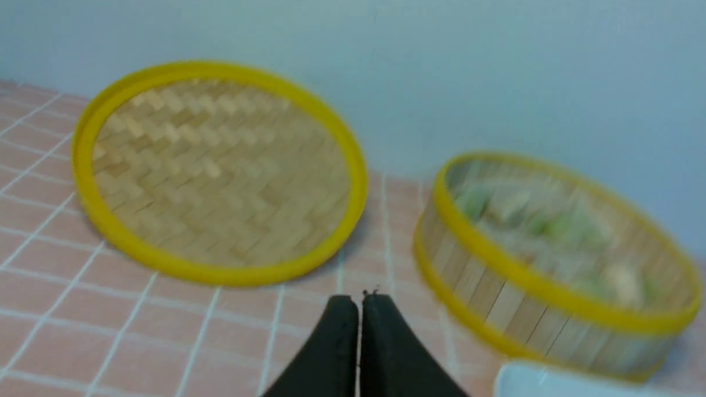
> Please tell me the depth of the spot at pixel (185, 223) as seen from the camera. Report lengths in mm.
432 millimeters.
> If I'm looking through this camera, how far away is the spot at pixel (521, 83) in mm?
583 millimeters.
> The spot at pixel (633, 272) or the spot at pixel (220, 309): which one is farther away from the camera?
The spot at pixel (633, 272).
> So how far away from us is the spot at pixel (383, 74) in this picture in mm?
581 millimeters.
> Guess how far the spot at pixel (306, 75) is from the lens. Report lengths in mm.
581 millimeters.
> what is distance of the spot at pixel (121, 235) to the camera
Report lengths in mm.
395 millimeters.
